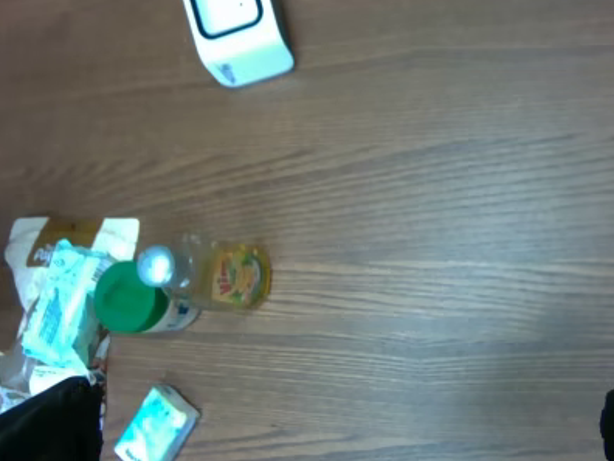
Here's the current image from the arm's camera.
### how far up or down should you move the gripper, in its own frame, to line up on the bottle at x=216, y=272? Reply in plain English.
The up/down offset of the bottle at x=216, y=272 from the tool axis, in the tool frame, is 13.8 cm down.

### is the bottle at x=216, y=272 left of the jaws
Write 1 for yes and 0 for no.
1

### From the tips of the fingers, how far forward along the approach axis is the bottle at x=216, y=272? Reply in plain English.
Counting only the direction the gripper points, the bottle at x=216, y=272 is ahead of the jaw tips by 28.7 cm.

